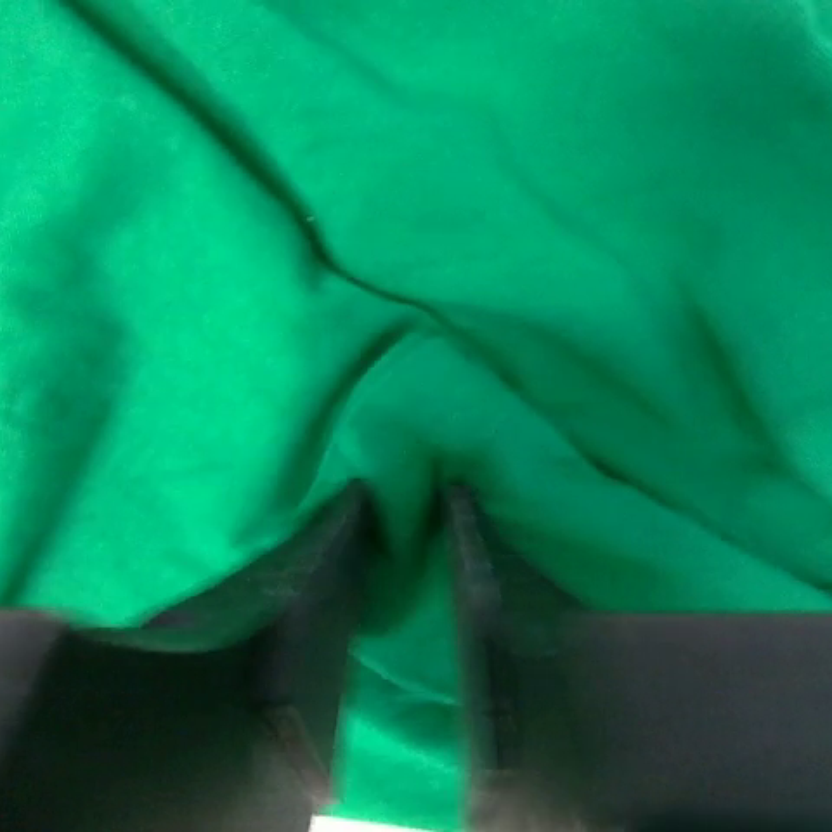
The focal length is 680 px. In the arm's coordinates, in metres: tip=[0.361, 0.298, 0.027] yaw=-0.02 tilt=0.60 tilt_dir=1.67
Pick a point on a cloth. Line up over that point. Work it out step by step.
Cloth: at (617, 264)
Where the gripper would land: (404, 498)
Error right in the image ≈ 0.041 m
Error up in the image ≈ 0.051 m
Image right, in the arm's axes = (cos(yaw), sin(yaw)) = (cos(-0.02), sin(-0.02)) = (1.000, -0.020)
Image up, in the arm's axes = (-sin(yaw), cos(yaw)) = (0.020, 1.000)
Move = error right × image right + error up × image up = 0.041 × (1.000, -0.020) + 0.051 × (0.020, 1.000) = (0.042, 0.050) m
Goal = tip + move = (0.361, 0.298) + (0.042, 0.050) = (0.403, 0.348) m
Length of the move = √(0.042² + 0.050²) = 0.065 m
Already lined up (within 0.02 m)? 0.065 ≥ 0.02, so no
